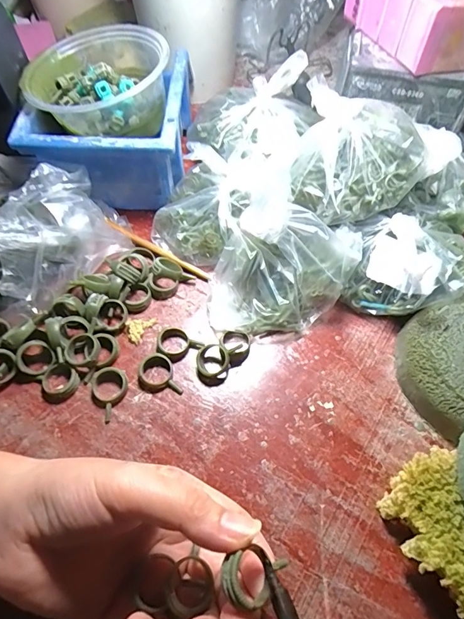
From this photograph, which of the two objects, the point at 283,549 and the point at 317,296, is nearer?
the point at 283,549

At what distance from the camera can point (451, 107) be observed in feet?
1.084

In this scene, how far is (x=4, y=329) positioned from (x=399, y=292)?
0.291 meters

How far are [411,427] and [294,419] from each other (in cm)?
8.1

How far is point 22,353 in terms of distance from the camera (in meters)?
0.274

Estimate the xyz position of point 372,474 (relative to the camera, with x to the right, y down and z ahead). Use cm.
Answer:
(9.1, 10.7, 24.6)

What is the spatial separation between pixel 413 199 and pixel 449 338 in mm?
118

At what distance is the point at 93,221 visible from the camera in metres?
0.292

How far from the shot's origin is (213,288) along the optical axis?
0.992 feet

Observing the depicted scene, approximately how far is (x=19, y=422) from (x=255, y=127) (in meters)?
0.303

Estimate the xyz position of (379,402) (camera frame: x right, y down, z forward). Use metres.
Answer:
(0.105, 0.066, 0.270)

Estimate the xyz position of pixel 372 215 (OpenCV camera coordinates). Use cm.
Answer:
(10.8, -7.2, 28.8)

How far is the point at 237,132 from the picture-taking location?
1.121 ft

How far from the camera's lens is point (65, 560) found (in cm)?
18.6

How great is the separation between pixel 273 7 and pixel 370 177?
29.8 cm

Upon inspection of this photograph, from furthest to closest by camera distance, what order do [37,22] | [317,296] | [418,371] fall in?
[37,22] → [317,296] → [418,371]

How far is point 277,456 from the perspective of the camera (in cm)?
25.1

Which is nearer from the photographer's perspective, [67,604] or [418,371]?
[67,604]

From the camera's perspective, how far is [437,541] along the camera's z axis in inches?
7.89

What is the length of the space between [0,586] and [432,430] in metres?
0.257

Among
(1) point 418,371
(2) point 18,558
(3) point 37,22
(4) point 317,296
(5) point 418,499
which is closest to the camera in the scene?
(2) point 18,558

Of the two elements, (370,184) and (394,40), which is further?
(394,40)

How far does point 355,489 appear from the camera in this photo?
0.242 meters
